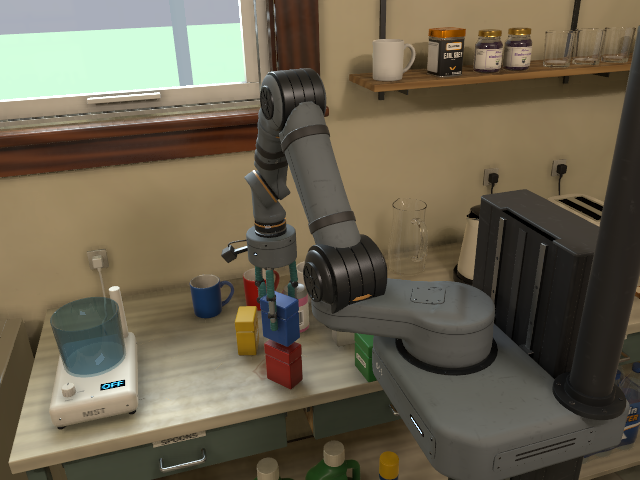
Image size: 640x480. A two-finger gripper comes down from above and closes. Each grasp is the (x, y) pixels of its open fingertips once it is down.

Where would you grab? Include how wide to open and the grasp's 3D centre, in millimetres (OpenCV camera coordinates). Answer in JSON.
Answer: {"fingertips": [[233, 324], [261, 324]], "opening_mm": 67, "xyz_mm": [-176, 205, 1381]}

